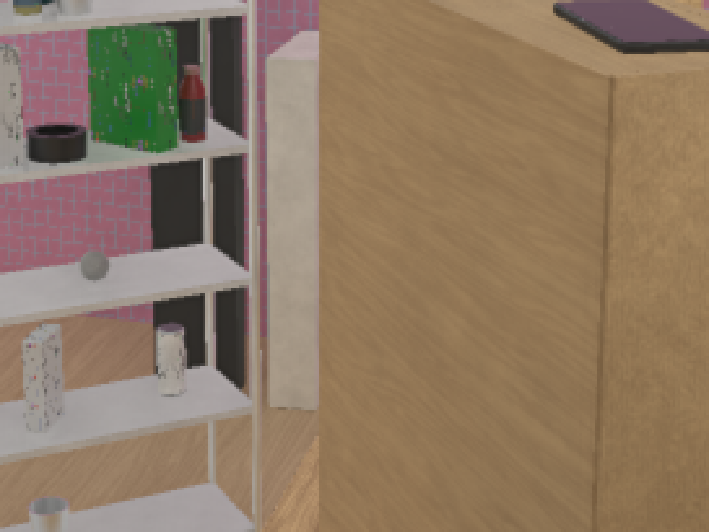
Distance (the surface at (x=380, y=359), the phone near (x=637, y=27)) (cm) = 43
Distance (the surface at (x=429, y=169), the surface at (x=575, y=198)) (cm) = 23
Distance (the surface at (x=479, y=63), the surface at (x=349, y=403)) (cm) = 43
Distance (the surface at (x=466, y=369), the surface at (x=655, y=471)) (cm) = 20
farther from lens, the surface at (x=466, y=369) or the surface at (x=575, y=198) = surface at (x=466, y=369)
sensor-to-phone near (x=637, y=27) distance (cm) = 117
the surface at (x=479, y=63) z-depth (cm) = 123
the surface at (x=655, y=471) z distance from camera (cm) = 116
